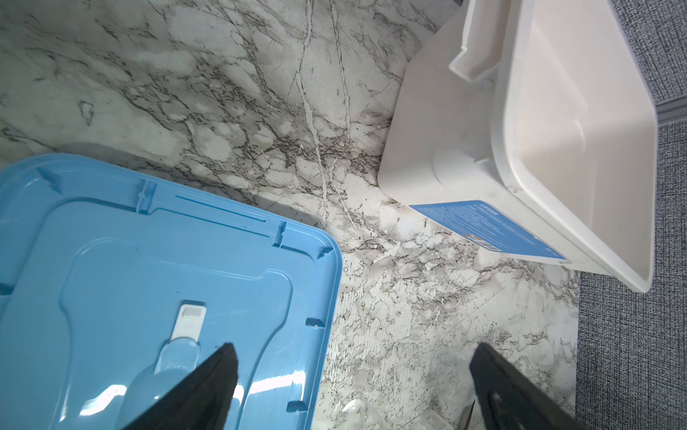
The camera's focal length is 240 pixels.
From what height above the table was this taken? The camera is 0.246 m above the table.
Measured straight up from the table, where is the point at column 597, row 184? Relative to the table, the height of the point at column 597, row 184 is 0.122 m.
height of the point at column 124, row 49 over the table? Relative to the table, the height of the point at column 124, row 49 is 0.000 m.
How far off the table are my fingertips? To bring its tips level with the table, the hand must descend 0.162 m.
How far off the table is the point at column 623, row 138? Measured up from the table, the point at column 623, row 138 is at 0.145 m.
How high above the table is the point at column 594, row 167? The point at column 594, row 167 is 0.118 m above the table.
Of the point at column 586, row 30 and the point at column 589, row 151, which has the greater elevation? Of the point at column 586, row 30 and the point at column 589, row 151, the point at column 586, row 30 is higher.
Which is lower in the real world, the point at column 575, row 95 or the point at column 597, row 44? Of the point at column 575, row 95 and the point at column 597, row 44, the point at column 575, row 95 is lower.
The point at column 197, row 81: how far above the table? Relative to the table, the height of the point at column 197, row 81 is 0.000 m.
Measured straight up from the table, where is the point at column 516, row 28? Relative to the table, the height of the point at column 516, row 28 is 0.170 m.
